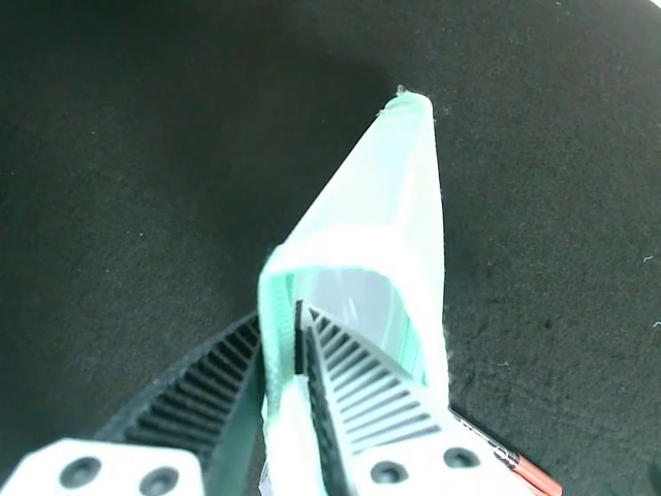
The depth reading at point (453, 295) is 29 centimetres.
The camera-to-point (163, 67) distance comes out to 27 centimetres.
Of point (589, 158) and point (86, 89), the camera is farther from point (589, 158).
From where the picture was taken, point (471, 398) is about 30 centimetres away.
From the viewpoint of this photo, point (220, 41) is 27 centimetres away.
